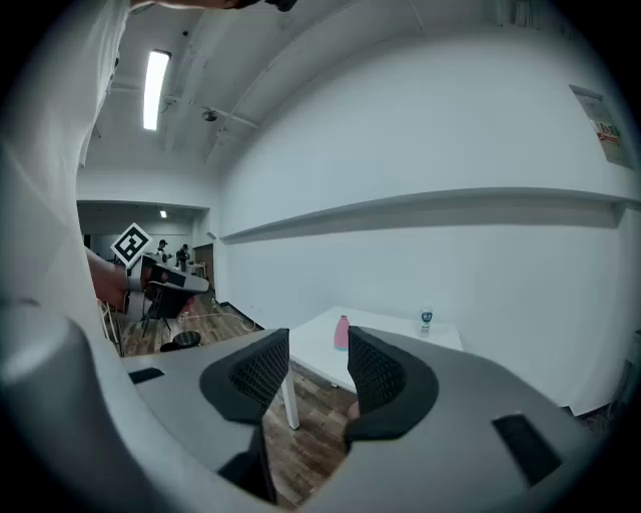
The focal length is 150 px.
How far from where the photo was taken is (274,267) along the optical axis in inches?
71.03

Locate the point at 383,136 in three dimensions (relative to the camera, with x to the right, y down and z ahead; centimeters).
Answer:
(41.6, -74.8, 78.2)

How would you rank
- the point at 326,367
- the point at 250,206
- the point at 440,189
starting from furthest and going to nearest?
the point at 250,206 > the point at 440,189 > the point at 326,367

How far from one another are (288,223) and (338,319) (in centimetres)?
110.9

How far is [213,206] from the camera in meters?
2.988

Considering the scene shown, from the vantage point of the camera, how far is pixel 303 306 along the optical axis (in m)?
1.480

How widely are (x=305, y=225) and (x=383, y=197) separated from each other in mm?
801

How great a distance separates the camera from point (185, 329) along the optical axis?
1876mm

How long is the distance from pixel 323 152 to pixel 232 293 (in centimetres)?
303.5

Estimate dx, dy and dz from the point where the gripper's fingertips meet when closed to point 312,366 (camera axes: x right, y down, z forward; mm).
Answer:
(-11, 370, 394)

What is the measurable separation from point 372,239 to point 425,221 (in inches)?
14.35

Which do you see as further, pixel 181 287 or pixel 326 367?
pixel 326 367

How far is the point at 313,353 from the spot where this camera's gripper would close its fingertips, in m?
0.601

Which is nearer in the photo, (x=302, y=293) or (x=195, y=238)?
(x=302, y=293)

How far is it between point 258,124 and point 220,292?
11.159 feet

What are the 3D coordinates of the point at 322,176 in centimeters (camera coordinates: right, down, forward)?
(3.4, -60.3, 110.8)

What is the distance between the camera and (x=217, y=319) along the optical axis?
240.6 cm

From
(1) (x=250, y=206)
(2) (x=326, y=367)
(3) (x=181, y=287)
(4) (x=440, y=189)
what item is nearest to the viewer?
(3) (x=181, y=287)

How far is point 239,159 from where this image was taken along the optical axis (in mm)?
2311

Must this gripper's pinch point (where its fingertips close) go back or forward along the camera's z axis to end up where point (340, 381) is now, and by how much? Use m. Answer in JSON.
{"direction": "forward", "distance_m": 0.319}

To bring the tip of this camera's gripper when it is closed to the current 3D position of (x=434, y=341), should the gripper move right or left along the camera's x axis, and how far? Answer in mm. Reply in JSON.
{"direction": "right", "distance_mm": 552}

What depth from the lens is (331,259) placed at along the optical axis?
1257mm

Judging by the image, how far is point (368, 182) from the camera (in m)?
0.872

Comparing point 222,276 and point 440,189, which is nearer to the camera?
point 440,189

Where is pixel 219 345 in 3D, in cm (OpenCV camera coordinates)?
(-5.3, 4.9, 6.7)

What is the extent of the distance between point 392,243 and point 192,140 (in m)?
3.967

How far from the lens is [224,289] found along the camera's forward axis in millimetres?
3117
